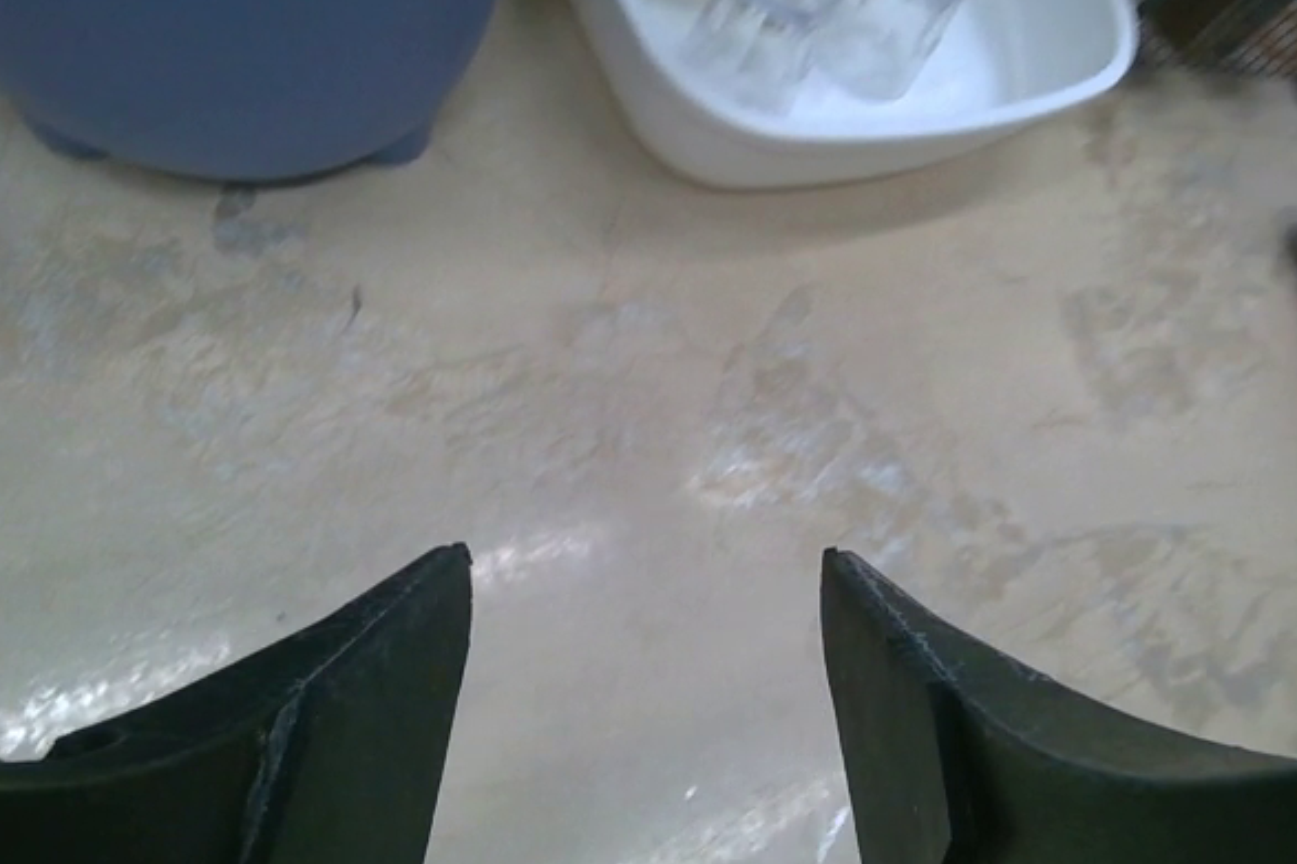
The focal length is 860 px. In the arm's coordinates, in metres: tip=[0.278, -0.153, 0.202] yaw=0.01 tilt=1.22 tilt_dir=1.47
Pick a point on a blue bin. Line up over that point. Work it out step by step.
Blue bin: at (213, 32)
Spot straight below the gripper: (515, 666)
Gap right in the picture ≈ -0.109 m
Gap up in the picture ≈ 0.159 m
Picture right, in the arm's axes = (cos(yaw), sin(yaw)) = (cos(0.01), sin(0.01)) = (1.000, 0.010)
Picture up, in the arm's axes = (-sin(yaw), cos(yaw)) = (-0.010, 1.000)
Move = gap right × picture right + gap up × picture up = -0.109 × (1.000, 0.010) + 0.159 × (-0.010, 1.000) = (-0.111, 0.158) m
New position = tip + move = (0.278, -0.153) + (-0.111, 0.158) = (0.167, 0.005) m
Length of the move = √((-0.111)² + 0.158²) = 0.193 m
Lined up before moving (within 0.02 m)? 0.193 ≥ 0.02, so no
